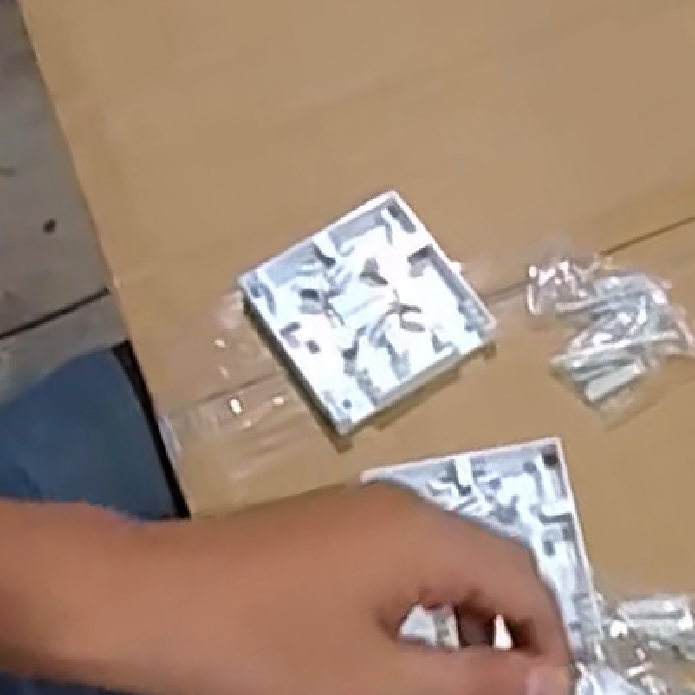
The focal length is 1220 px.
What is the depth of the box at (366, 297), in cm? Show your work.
Endpoints: (283, 360), (448, 255)
Physical size ≈ 9.1 cm
Apparent size = √((448 − 283)² + (360 − 255)²) = 196 px
Distance from the camera = focal length × physical size / apparent size = 1220 × 9.1 / 196 = 56.6 cm
